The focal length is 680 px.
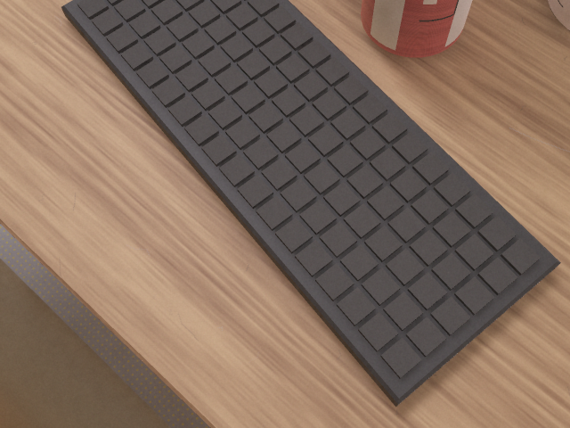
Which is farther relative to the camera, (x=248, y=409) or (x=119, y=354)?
(x=119, y=354)

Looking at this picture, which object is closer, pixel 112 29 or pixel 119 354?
pixel 112 29

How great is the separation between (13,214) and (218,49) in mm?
175

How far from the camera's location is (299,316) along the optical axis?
1.333 ft

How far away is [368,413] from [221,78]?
23.4cm

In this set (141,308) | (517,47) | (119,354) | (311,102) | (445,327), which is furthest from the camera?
(119,354)

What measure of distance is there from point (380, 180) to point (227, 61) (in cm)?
13.5

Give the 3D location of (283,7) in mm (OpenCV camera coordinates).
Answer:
(-1, -146, 484)

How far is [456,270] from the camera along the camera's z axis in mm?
398

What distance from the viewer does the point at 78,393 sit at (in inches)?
17.64

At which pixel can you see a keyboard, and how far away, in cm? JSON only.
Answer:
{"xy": [323, 176], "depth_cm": 42.5}

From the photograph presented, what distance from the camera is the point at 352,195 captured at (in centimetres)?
41.9

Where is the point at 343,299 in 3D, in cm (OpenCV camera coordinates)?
(3.4, 4.9, 39.2)

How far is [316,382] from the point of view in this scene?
39.0cm

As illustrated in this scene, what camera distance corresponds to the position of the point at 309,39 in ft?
1.539

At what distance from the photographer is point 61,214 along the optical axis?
0.437 meters

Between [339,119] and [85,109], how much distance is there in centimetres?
17.6

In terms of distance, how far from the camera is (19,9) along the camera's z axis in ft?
1.663
